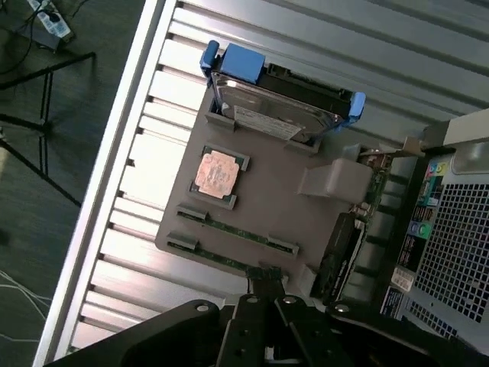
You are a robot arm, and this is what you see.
- Which of the two, the hard drive near (273, 101) or the processor chip near (216, 176), is further from the camera?
- the processor chip
- how wide the processor chip near (216, 176) is in cm? No need to be exact. Say it as you would aloud.
- four centimetres
- Not the pixel distance, the real one: how far is the hard drive near (273, 101) from the processor chip near (216, 176) in cm? No need to be exact. Say it as you would aloud.
- fifteen centimetres
